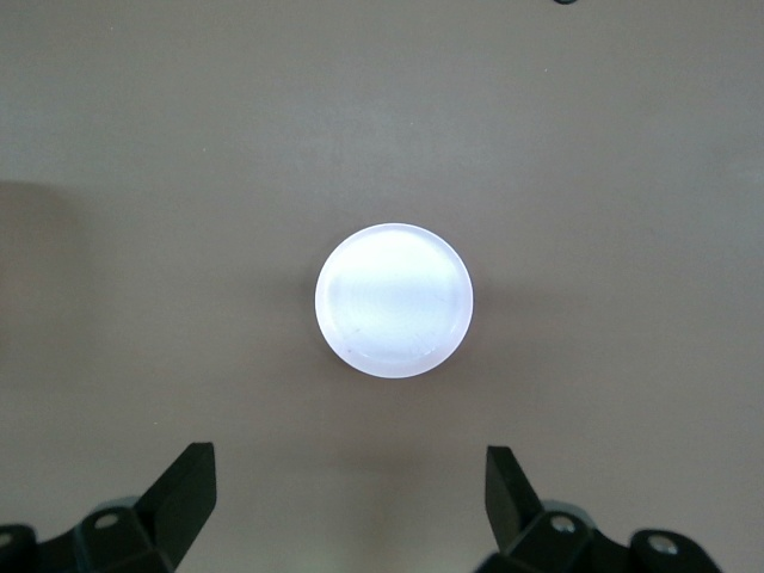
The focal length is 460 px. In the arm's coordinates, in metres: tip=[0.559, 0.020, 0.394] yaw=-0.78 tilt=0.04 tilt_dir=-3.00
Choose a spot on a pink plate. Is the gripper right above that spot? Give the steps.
Pink plate: pixel (392, 301)
Where the gripper would land: (379, 291)
Offset right in the image ≈ 0.015 m
Offset up in the image ≈ -0.013 m
Image right, in the arm's axes = (cos(yaw), sin(yaw)) = (cos(-0.78), sin(-0.78)) = (0.711, -0.703)
Image up, in the arm's axes = (-sin(yaw), cos(yaw)) = (0.703, 0.711)
Move = offset right × image right + offset up × image up = 0.015 × (0.711, -0.703) + (-0.013) × (0.703, 0.711) = (0.002, -0.020) m
Goal = tip + move = (0.559, 0.020) + (0.002, -0.020) = (0.561, 0.000) m
Length of the move = √(0.002² + (-0.020)²) = 0.02010 m
Lined up (within 0.02 m)? 0.02010 ≥ 0.02, so no
